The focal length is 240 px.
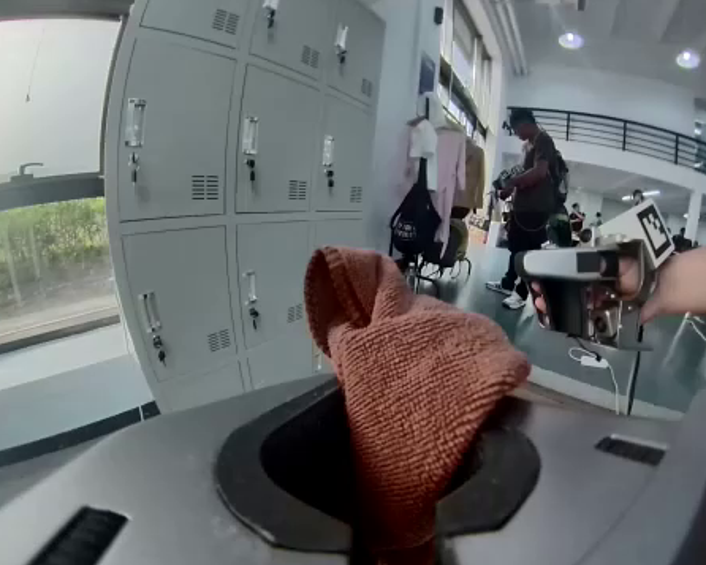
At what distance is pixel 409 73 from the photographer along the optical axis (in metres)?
1.397

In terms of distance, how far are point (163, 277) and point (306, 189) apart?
47.7cm

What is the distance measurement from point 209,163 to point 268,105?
22.9 cm

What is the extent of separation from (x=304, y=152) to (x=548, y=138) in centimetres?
170.1

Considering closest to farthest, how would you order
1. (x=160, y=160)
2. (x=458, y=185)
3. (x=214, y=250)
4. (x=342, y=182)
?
(x=160, y=160)
(x=214, y=250)
(x=342, y=182)
(x=458, y=185)

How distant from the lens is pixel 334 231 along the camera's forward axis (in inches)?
34.38

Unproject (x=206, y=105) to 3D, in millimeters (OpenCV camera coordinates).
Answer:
(-343, -398, 416)

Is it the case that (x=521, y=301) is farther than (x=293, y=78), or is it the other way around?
(x=521, y=301)

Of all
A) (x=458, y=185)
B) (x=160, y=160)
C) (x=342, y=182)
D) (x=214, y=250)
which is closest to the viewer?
(x=160, y=160)

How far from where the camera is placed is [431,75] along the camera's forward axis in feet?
5.195

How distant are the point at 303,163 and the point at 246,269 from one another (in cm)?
36.4

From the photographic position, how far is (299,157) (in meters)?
0.660

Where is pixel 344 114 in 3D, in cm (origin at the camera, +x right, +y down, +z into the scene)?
(-3.6, -58.3, 71.5)

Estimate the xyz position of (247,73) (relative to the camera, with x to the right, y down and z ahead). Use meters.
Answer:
(-0.276, -0.524, 0.452)

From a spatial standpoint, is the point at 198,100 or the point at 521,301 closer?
the point at 198,100

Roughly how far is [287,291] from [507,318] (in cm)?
140.4

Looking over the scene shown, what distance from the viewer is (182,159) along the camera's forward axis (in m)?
0.430

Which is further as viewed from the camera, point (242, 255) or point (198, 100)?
point (242, 255)

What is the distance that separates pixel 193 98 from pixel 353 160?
567 millimetres

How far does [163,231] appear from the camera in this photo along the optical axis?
0.455 m

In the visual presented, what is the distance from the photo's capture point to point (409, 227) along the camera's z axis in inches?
58.67

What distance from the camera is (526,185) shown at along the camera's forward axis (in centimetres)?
127.9

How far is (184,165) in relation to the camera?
438 millimetres
